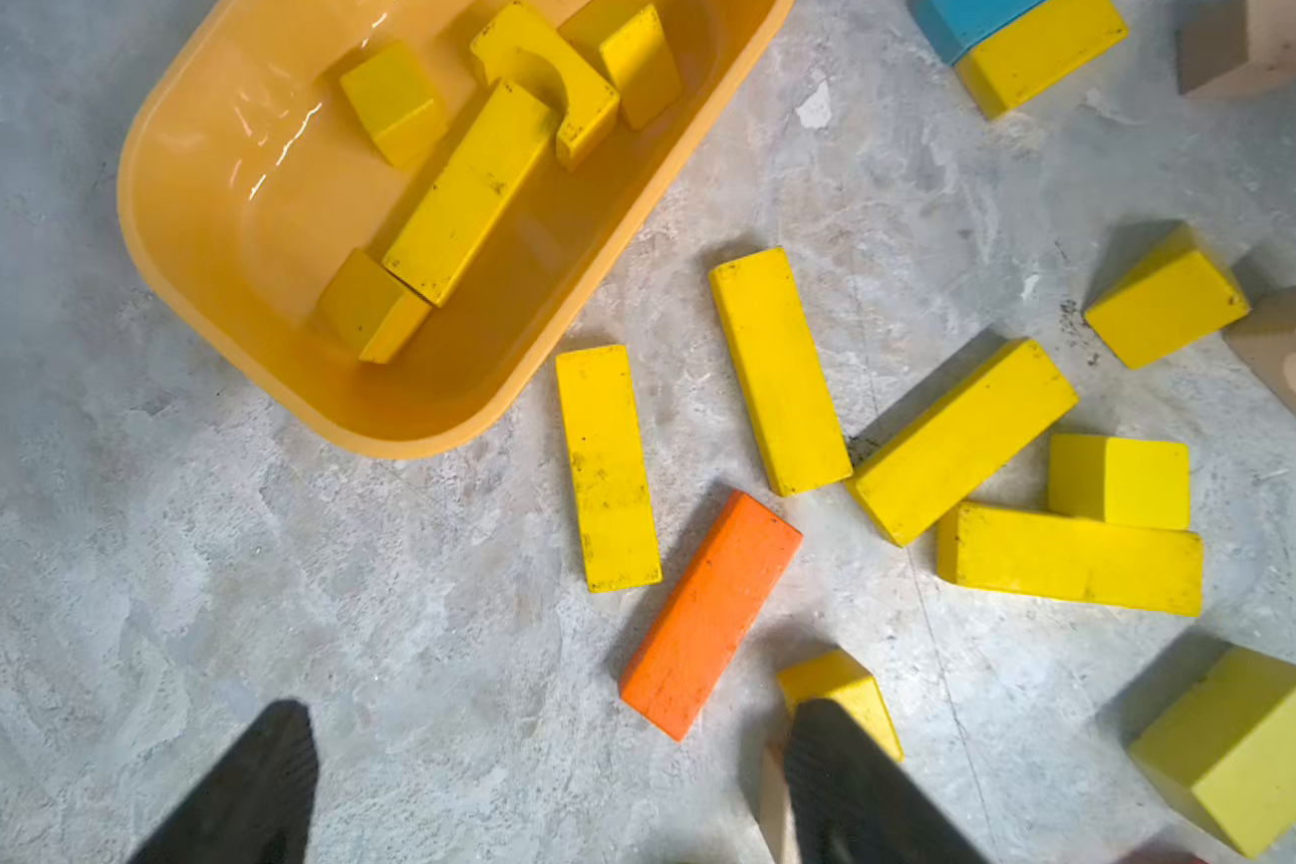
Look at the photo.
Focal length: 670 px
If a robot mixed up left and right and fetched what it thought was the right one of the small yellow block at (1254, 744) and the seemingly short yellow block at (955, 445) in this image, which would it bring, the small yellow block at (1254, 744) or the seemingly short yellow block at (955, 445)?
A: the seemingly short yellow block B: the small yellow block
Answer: A: the seemingly short yellow block
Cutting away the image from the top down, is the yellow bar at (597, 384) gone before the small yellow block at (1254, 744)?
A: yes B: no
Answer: A: yes
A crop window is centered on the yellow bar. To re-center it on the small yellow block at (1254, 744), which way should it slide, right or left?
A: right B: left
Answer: A: right
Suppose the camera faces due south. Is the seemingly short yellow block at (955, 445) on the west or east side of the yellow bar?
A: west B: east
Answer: A: west
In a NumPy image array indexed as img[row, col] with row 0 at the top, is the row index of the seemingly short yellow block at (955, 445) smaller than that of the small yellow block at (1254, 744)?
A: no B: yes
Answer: B: yes
